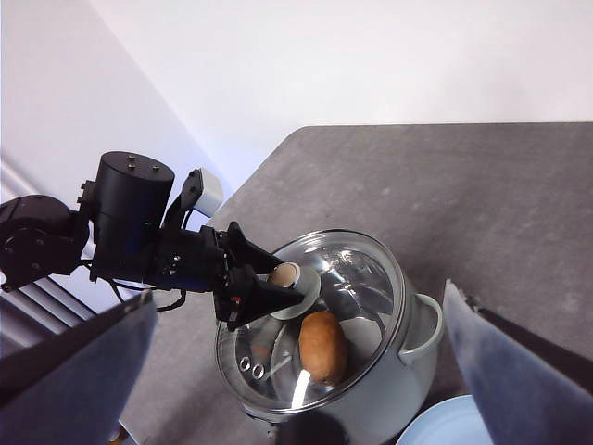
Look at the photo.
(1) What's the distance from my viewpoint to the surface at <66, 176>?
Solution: 1319 mm.
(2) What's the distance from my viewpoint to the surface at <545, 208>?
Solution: 594 mm.
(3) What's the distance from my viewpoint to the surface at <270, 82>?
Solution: 1101 mm.
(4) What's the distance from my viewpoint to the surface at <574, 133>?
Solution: 664 mm.
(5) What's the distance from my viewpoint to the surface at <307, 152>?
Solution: 1036 mm.
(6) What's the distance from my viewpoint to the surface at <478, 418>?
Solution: 439 mm.
